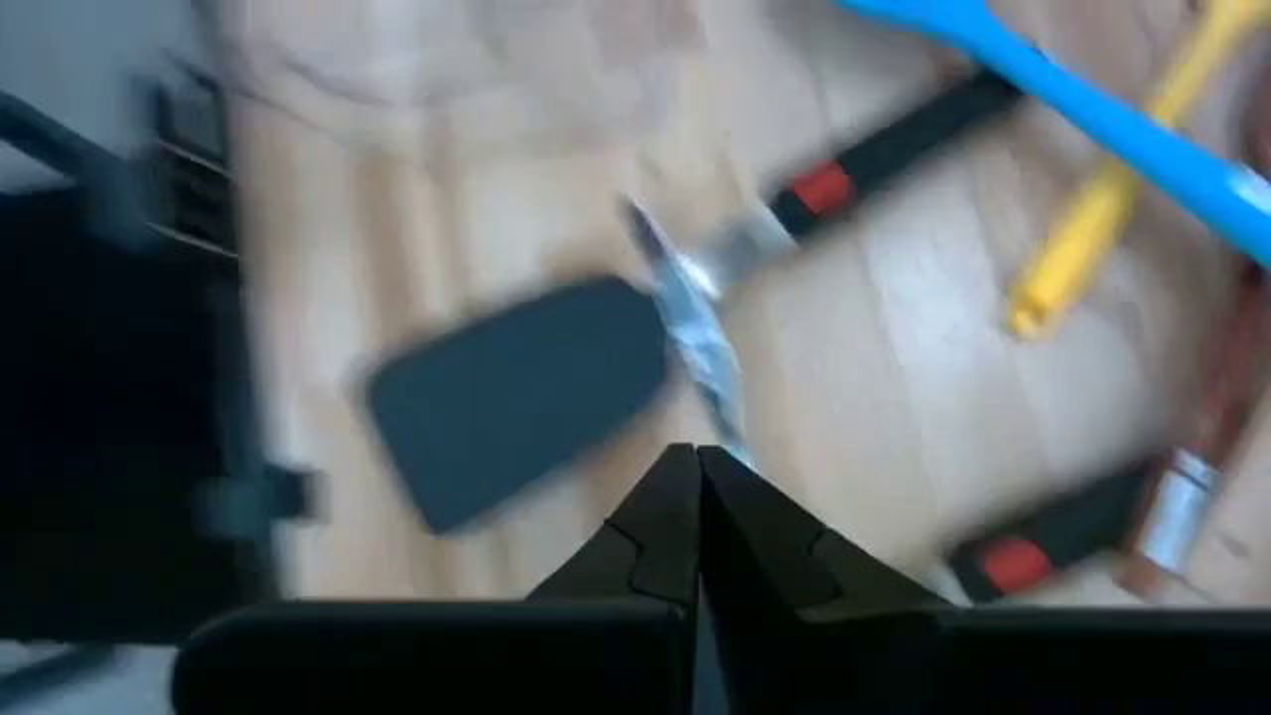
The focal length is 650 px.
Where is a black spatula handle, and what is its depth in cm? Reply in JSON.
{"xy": [827, 189], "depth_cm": 23.8}
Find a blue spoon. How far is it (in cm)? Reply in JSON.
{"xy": [1220, 189], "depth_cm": 20.8}
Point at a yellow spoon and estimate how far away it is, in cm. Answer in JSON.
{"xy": [1087, 229], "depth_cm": 23.5}
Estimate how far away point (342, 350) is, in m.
0.30
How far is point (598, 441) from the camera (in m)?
0.25
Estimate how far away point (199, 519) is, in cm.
30.3
